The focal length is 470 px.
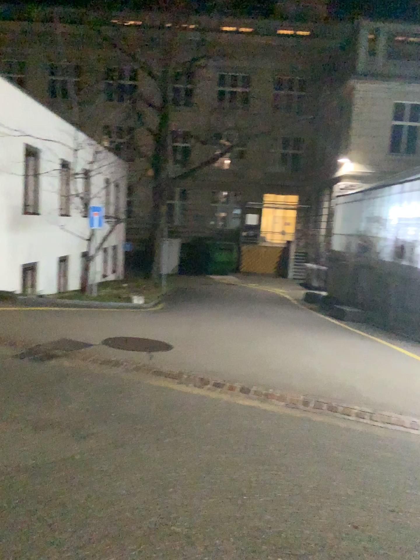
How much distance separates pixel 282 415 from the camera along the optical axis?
14.3 ft

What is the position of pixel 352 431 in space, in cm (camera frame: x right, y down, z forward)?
(128, 140, 416)

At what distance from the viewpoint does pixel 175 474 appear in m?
3.12

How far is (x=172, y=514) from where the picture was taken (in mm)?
2697

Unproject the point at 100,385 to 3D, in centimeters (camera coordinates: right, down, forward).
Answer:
(-109, 111, 465)

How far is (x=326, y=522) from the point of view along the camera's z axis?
2.77m

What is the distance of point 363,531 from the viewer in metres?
2.72

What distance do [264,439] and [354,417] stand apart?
1144 millimetres

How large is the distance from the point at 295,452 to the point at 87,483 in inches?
63.3

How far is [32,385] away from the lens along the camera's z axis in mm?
4418

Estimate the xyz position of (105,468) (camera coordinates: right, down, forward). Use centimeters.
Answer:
(-70, 130, 311)

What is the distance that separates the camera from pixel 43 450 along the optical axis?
3.24 metres

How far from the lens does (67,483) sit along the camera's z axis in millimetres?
2883

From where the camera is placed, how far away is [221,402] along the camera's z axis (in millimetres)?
4559
